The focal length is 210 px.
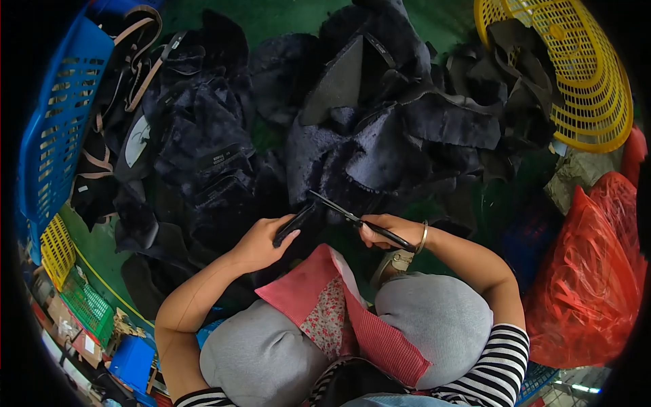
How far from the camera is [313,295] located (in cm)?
36.1

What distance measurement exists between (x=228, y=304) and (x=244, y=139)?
607 millimetres

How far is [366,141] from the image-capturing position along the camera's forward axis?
332mm

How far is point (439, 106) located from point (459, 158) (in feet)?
0.406

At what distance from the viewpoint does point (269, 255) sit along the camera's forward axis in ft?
0.950

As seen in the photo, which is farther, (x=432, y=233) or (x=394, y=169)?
(x=394, y=169)

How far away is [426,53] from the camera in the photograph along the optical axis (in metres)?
0.303

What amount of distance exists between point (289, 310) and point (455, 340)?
0.751 feet

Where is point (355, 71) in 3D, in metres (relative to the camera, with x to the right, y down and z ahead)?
(0.034, -0.224, 0.290)

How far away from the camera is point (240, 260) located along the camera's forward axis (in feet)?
0.895

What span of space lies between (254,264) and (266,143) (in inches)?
10.63

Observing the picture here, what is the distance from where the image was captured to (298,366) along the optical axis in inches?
7.55

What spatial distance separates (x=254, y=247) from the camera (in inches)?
11.10

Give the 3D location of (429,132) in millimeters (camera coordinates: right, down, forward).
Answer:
(166, -131, 323)

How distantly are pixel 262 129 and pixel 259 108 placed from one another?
2.34 inches

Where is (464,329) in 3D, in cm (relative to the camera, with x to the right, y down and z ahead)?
(13.0, 12.3, 15.4)

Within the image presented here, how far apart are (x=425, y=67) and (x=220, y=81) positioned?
0.380 m

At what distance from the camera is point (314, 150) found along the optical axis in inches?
12.39

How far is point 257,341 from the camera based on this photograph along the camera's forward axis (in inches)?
7.57

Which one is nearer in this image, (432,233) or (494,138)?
(432,233)
